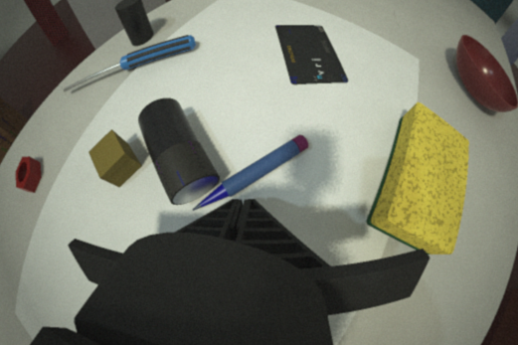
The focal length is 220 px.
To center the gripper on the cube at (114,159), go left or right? Left
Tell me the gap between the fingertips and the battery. Approximately 1.8 inches
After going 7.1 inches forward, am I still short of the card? No
